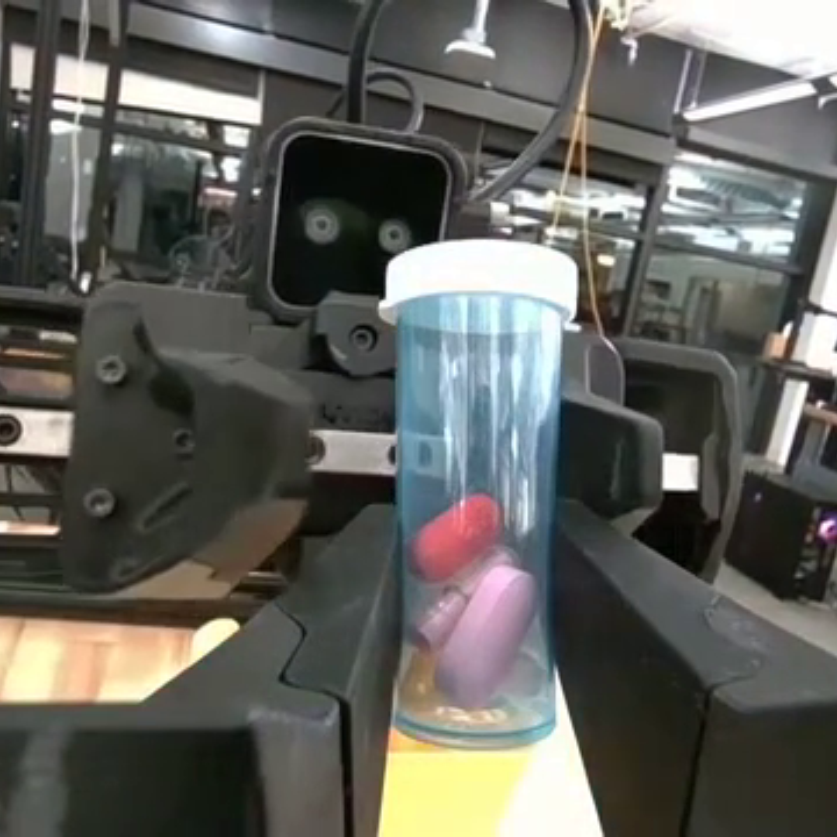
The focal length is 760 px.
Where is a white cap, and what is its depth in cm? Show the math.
Location: (475, 266)
Opposite edges: (387, 281), (577, 281)
Size in pixels = 577 − 387 = 190 px
Actual size ≈ 2.4 cm
Depth = focal length × actual size ÷ size in pixels = 760 × 2.4 ÷ 190 = 9.6 cm
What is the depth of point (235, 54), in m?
4.486
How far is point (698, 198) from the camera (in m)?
4.963
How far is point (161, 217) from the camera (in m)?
4.477
